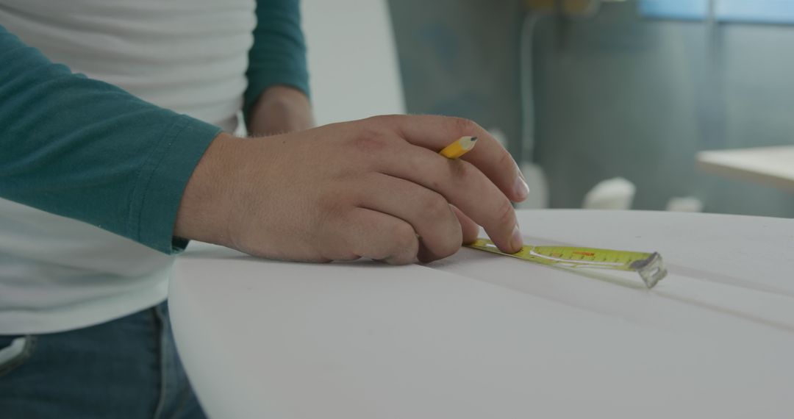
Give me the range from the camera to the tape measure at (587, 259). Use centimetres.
61.2 cm
